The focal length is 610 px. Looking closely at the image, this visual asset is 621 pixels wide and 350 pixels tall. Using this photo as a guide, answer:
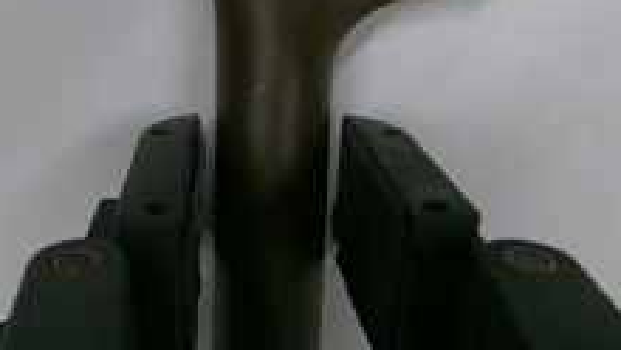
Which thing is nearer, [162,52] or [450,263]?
[450,263]

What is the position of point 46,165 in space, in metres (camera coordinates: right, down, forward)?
(-0.049, -0.002, 0.109)

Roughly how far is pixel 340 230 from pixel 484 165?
0.034 meters

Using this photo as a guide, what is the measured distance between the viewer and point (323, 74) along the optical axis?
0.299 ft

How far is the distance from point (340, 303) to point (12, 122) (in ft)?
0.225

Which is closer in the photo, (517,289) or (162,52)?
(517,289)

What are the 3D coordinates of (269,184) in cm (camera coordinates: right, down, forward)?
(-0.6, 0.1, 9.1)

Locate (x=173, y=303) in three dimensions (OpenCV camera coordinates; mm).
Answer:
(-17, 15, 72)

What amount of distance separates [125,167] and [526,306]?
2.88 inches

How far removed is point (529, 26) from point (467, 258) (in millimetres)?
53

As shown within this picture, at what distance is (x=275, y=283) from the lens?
9.5cm

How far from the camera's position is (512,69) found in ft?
0.369

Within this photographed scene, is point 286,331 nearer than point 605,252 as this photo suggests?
Yes

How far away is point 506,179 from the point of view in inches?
4.59

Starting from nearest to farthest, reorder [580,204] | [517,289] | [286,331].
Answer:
[517,289] → [286,331] → [580,204]

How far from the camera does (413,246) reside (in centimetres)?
7.5

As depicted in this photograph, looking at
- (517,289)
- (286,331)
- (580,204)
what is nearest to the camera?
(517,289)

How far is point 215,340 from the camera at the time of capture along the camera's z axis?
98 mm

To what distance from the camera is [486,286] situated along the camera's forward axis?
7.1 cm

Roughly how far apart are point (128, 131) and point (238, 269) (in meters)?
0.035

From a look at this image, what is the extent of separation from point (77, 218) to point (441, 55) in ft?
0.239

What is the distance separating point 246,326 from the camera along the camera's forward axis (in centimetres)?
9.5

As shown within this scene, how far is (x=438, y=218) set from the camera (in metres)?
0.075
